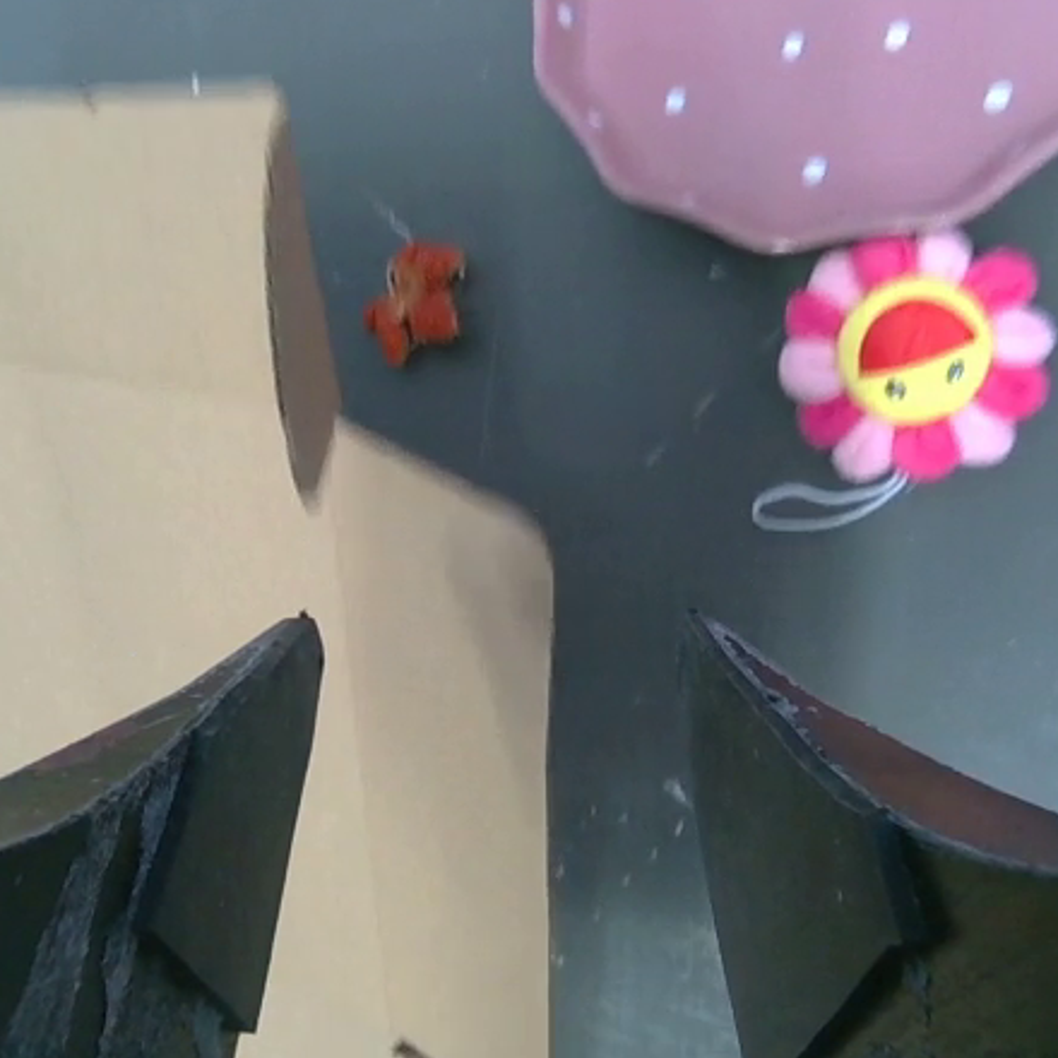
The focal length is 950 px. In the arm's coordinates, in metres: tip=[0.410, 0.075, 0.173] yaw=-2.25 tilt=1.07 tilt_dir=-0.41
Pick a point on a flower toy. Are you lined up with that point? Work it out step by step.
Flower toy: at (919, 345)
Spot straight below the gripper: (723, 640)
Error right in the image: about 0.061 m
Error up in the image: about 0.079 m
Image right, in the arm's axes = (cos(yaw), sin(yaw)) = (cos(-2.25), sin(-2.25)) = (-0.628, -0.778)
Image up, in the arm's axes = (-sin(yaw), cos(yaw)) = (0.778, -0.628)
Move = error right * image right + error up * image up = 0.061 * (-0.628, -0.778) + 0.079 * (0.778, -0.628) = (0.023, -0.097) m
New position = tip + move = (0.410, 0.075) + (0.023, -0.097) = (0.433, -0.022) m
Length of the move = sqrt(0.023^2 + (-0.097)^2) = 0.100 m
Lined up (within 0.02 m)? 0.100 >= 0.02, so no
